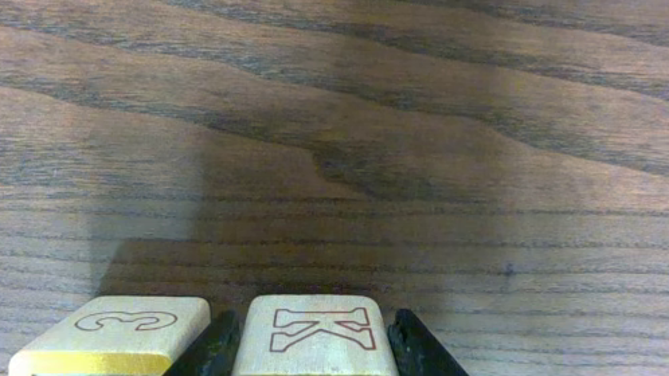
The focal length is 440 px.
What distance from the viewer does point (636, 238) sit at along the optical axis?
0.110 metres

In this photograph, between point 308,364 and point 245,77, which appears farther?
point 245,77

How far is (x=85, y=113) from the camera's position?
99mm

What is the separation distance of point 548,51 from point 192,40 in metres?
0.084

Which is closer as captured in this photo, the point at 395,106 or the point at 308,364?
the point at 308,364

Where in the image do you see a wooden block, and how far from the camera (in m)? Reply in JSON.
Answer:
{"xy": [323, 325], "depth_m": 0.085}

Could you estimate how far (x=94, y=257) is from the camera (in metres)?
0.102

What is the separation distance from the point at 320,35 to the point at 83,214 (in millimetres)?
71

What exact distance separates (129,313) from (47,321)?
2.9 centimetres

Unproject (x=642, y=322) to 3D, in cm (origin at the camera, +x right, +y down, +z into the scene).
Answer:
(7.6, 3.3, 11.2)

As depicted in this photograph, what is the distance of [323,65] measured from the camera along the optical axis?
0.102m

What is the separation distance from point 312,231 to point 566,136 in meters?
0.065

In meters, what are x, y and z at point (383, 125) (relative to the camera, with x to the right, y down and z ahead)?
(0.011, -0.015, 0.104)

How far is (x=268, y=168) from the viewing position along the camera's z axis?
10.3cm

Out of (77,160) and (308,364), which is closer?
(308,364)

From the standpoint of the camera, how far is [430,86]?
0.342 feet

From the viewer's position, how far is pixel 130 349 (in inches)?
2.97

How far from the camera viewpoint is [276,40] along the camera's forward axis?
0.332ft
